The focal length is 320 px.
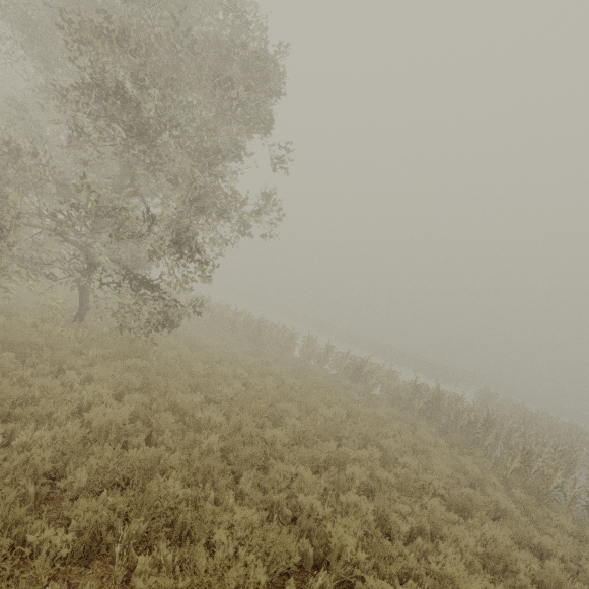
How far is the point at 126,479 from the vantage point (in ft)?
15.4

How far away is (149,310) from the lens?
943 cm

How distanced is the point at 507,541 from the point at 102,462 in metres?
7.73

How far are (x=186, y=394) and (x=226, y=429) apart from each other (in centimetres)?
186

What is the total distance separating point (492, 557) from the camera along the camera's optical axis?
6.15 meters

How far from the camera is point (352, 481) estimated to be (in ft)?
23.0

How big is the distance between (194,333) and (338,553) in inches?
491

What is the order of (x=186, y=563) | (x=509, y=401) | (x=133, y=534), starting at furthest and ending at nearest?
(x=509, y=401) > (x=133, y=534) > (x=186, y=563)

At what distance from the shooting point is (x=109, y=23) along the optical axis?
6.65 m

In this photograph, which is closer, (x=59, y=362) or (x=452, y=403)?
(x=59, y=362)

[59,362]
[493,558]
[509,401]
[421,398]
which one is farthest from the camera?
[509,401]

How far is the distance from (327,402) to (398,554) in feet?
23.4

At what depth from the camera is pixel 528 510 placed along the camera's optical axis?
8577 mm

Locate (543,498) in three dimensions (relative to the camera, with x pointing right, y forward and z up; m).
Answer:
(7.47, 9.78, -6.16)

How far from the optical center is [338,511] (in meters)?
5.79

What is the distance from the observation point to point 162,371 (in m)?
9.19

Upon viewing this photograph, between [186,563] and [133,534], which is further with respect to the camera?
[133,534]

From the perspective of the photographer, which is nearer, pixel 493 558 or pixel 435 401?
pixel 493 558

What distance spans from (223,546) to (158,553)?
0.80 m

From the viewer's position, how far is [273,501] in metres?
5.47

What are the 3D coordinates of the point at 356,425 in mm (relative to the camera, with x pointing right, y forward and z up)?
(2020, 10606, -4352)

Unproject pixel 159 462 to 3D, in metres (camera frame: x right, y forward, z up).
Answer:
(-2.39, 5.57, -3.00)
